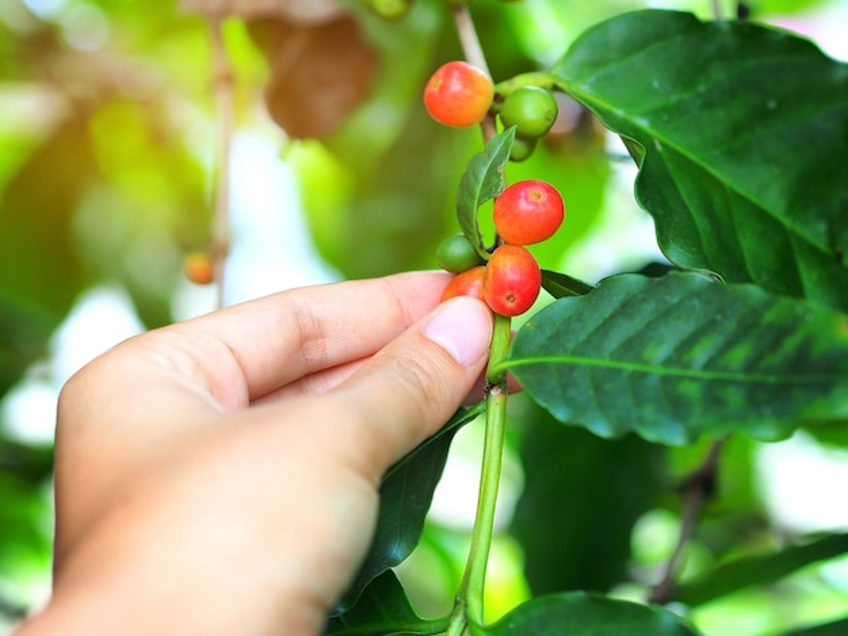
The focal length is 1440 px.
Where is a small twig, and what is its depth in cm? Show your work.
Location: (222, 154)
Opposite edges: (220, 19), (220, 306)
Span in pixels = 306 - 19 = 287 px
Real span: about 7.8 cm
Distance = focal length * real span / span in pixels = 1440 * 7.8 / 287 = 39.1 cm
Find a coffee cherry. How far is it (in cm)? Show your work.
Location: (528, 213)
Opposite edges: (495, 225), (561, 199)
Span in pixels = sqrt((561 - 495)^2 + (225 - 199)^2) = 71 px
Real span: about 1.5 cm
Distance = focal length * real span / span in pixels = 1440 * 1.5 / 71 = 30.4 cm
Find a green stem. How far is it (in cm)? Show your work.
Location: (488, 491)
Opposite edges: (458, 635), (507, 318)
Span in pixels = sqrt((507 - 458)^2 + (635 - 318)^2) = 321 px
Real span: about 6.5 cm
Distance = focal length * real span / span in pixels = 1440 * 6.5 / 321 = 29.2 cm
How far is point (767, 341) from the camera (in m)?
0.268
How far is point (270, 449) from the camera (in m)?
0.256
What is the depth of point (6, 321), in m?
0.513
